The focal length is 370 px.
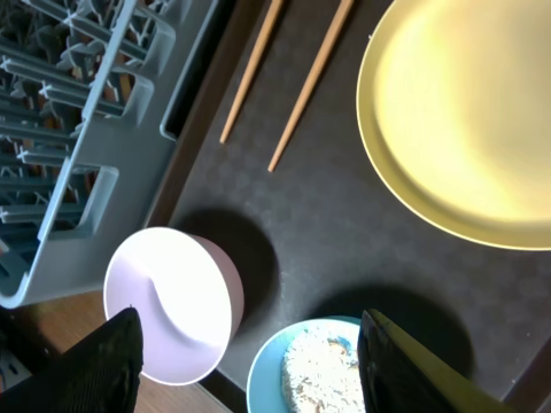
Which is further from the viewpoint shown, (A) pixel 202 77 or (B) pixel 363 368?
(A) pixel 202 77

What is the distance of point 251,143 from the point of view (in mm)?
297

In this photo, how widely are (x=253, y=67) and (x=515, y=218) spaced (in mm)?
206

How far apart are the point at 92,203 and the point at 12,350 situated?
23.3 centimetres

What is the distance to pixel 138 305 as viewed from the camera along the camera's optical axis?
1.037ft

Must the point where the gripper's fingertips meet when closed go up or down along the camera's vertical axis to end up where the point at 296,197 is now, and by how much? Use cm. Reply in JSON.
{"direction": "up", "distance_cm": 4.1}

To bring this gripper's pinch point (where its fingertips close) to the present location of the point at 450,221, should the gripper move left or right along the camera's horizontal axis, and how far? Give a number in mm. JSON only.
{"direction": "right", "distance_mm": 116}

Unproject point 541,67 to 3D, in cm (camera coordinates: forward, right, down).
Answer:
(23.0, 15.5, -8.2)

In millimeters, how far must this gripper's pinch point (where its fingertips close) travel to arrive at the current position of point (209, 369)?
189

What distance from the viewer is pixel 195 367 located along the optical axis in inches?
11.29

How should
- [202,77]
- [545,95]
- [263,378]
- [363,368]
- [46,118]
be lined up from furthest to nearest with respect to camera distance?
[46,118], [202,77], [263,378], [545,95], [363,368]

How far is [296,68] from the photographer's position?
282 millimetres

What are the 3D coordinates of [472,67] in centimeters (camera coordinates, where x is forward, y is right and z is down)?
(24.1, 12.3, -8.7)

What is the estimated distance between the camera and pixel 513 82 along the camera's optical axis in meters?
0.234

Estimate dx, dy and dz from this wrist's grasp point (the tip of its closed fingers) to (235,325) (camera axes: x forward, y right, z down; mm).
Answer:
(180, -22, 54)

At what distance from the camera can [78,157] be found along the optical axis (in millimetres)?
239

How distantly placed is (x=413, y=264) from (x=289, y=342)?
105 millimetres

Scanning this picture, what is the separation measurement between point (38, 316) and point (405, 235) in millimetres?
389

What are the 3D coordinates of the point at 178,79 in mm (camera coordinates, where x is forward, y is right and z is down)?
(279, -74, -97)

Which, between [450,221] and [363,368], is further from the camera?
[450,221]

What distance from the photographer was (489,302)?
0.243 metres

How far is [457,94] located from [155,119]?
0.692 ft

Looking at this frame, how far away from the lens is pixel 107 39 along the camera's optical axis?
0.271 meters

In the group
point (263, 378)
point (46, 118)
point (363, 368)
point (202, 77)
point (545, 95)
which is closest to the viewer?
point (363, 368)

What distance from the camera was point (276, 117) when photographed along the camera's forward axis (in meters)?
0.289

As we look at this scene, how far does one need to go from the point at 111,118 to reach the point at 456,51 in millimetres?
230
